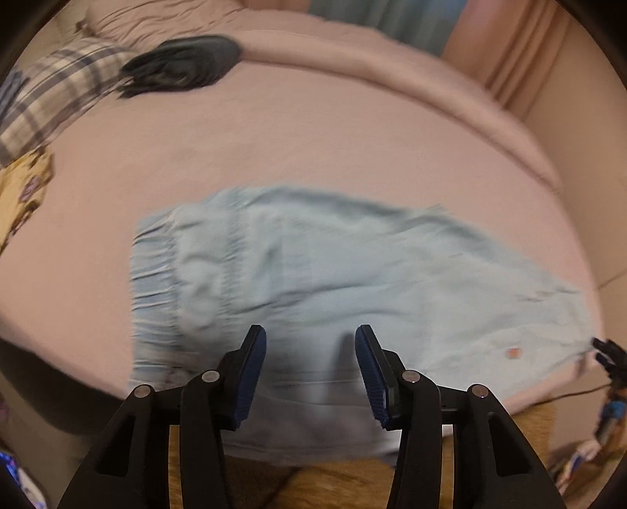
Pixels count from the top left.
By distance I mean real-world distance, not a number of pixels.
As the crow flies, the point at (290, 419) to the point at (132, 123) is 40.9 cm.
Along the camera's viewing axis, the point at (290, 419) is 11.9 cm out.
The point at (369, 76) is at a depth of 43.9 cm.
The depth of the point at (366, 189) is 24.0 cm.
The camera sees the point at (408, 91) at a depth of 45.1 cm.
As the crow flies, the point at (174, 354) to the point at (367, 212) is 17.1 cm.
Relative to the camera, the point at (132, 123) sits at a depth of 23.7 cm.
